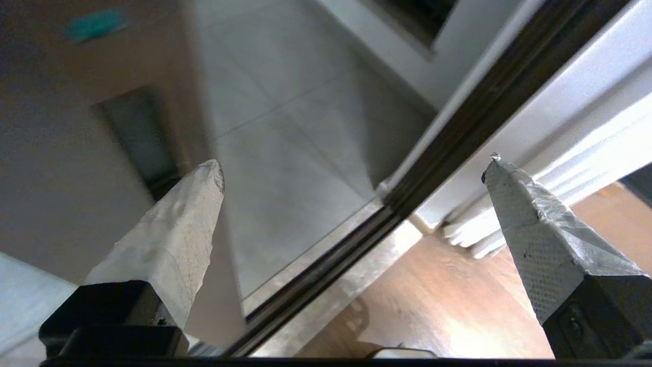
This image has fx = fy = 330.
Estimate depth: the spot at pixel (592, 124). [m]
0.669 m

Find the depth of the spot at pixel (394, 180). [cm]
125.6 cm

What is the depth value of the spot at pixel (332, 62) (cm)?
164.1 cm

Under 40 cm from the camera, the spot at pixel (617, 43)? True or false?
False

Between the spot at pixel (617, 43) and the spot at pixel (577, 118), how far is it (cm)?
16.5 cm

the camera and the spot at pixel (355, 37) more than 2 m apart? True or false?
False

